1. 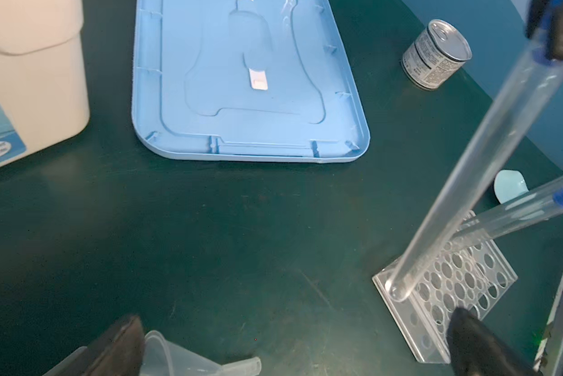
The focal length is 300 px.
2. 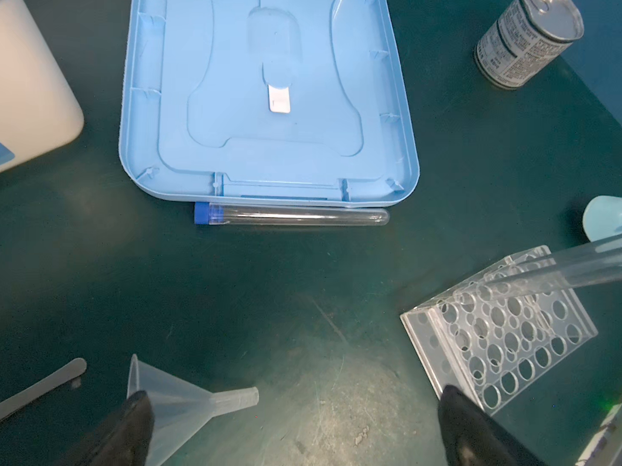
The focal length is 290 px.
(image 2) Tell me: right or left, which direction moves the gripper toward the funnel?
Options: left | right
left
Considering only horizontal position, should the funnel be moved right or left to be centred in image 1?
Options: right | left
right
